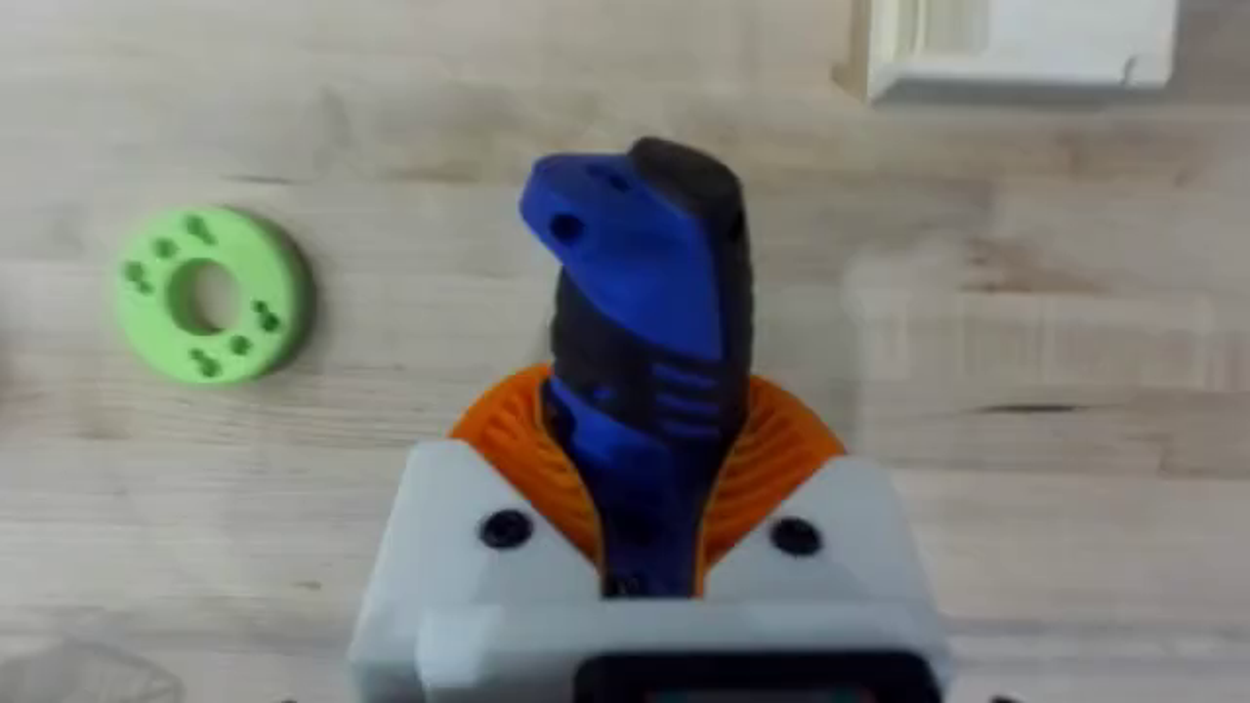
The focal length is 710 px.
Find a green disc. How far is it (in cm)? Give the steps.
Location: (198, 352)
Edge pixels: (118, 304), (305, 287)
Apparent size = √((305 − 118)² + (304 − 287)²) = 188 px
True size ≈ 9.0 cm
Distance = focal length × true size / apparent size = 710 × 9.0 / 188 = 34.0 cm
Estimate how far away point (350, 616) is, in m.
0.38
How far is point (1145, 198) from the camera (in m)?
0.35
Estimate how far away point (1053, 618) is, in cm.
37.7
